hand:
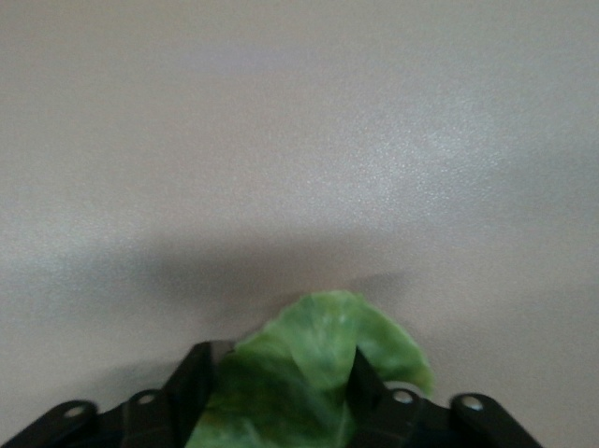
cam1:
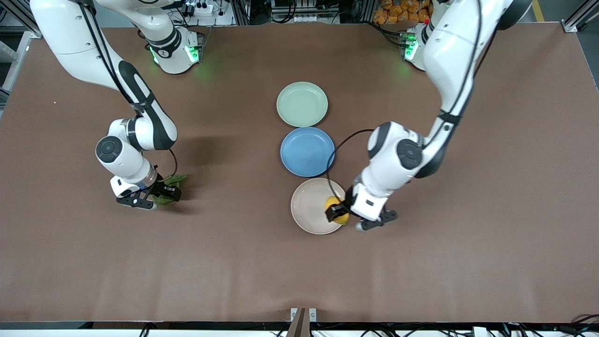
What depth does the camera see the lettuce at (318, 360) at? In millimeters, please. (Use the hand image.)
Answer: 129 millimeters
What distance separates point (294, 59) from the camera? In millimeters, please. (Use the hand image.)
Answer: 148 millimeters
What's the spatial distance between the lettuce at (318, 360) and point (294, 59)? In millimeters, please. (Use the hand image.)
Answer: 119 millimeters
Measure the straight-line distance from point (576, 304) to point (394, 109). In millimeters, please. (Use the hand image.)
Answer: 107 millimeters
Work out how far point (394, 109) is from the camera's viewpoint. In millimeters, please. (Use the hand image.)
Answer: 147 millimeters
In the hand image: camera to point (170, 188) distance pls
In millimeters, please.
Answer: 152 millimeters
